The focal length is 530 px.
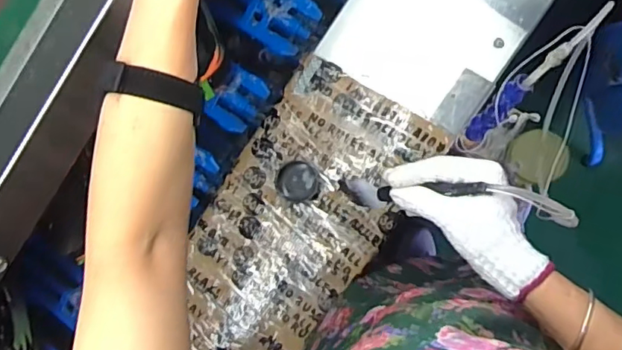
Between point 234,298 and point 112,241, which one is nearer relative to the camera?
point 112,241

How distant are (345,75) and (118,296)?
49.4 cm

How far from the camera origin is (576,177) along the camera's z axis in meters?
1.32

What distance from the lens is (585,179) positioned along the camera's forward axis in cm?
131.9

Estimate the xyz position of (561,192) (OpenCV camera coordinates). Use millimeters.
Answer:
(616, 43, 1321)

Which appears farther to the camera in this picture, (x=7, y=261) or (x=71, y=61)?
(x=7, y=261)

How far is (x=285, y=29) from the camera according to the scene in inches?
31.22

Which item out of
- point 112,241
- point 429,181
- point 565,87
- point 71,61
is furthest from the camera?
point 565,87

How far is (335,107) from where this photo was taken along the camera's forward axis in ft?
2.48

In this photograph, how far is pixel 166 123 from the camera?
1.229ft

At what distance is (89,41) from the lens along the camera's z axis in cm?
42.0

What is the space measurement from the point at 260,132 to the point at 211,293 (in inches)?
9.88

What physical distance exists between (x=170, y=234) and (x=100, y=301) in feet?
0.21

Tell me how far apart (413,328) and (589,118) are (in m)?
1.08

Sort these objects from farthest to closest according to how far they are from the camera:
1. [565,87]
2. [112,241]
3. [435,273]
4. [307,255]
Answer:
[435,273], [307,255], [565,87], [112,241]

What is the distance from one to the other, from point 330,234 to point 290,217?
2.45 inches

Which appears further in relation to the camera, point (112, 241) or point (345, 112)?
point (345, 112)

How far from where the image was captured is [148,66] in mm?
367

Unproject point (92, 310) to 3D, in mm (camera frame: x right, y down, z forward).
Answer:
(-144, 89, 345)

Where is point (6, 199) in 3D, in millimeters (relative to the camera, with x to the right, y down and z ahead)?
(-259, 21, 445)

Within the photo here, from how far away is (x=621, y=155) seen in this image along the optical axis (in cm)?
129.6

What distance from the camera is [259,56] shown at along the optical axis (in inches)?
50.19

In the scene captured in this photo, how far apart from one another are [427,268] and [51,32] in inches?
26.10
